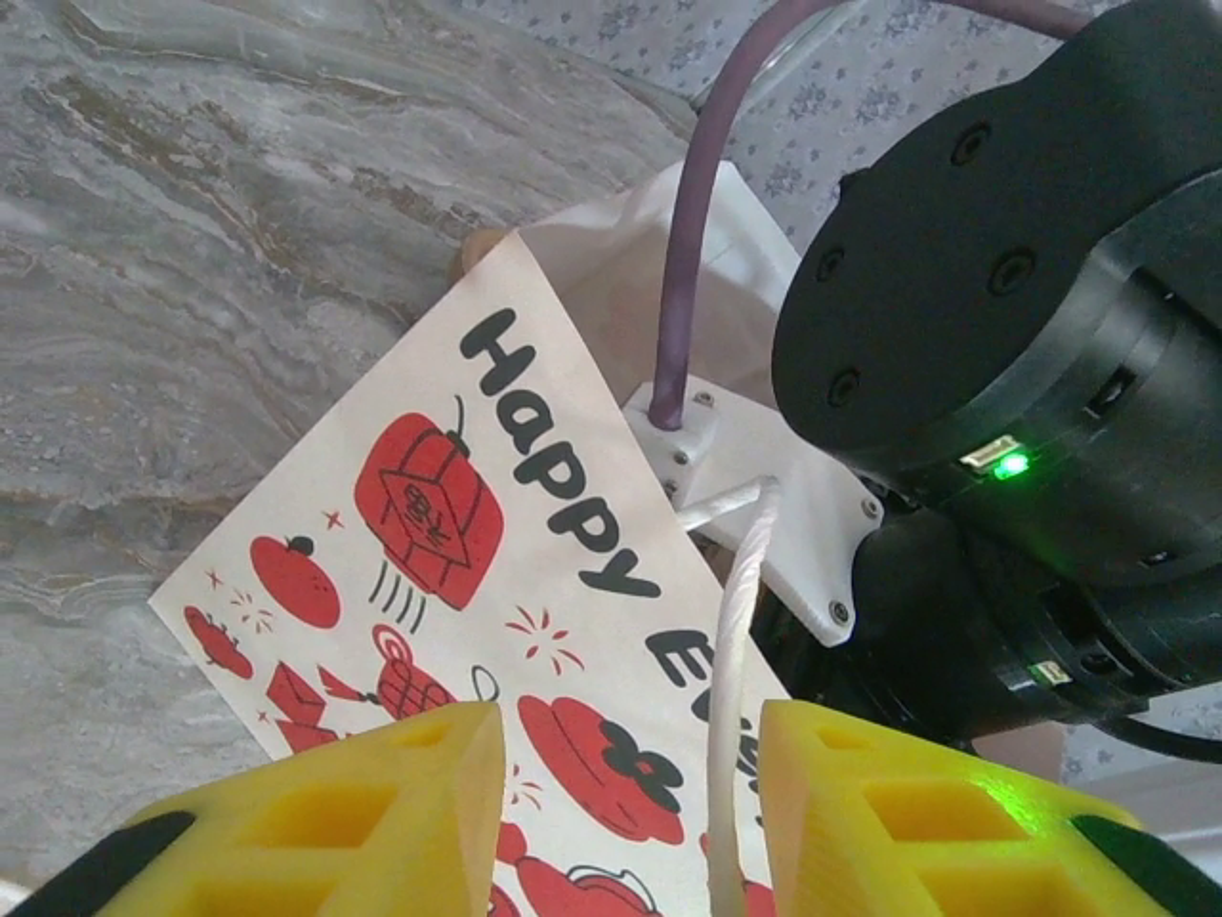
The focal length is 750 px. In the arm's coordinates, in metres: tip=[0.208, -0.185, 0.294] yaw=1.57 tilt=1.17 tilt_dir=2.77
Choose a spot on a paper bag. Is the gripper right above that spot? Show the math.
Paper bag: at (464, 539)
Going straight down, the gripper lands at: (133, 880)
Gap right in the image ≈ 0.017 m
Gap up in the image ≈ 0.069 m
Image right, in the arm's axes = (cos(yaw), sin(yaw)) = (cos(1.57), sin(1.57)) = (0.001, 1.000)
Image up, in the arm's axes = (-sin(yaw), cos(yaw)) = (-1.000, 0.001)
Move = gap right × image right + gap up × image up = 0.017 × (0.001, 1.000) + 0.069 × (-1.000, 0.001) = (-0.069, 0.017) m
Target = tip + move = (0.208, -0.185) + (-0.069, 0.017) = (0.139, -0.168) m
Distance to move = √((-0.069)² + 0.017²) = 0.071 m
Lined up (within 0.02 m)? 0.071 ≥ 0.02, so no
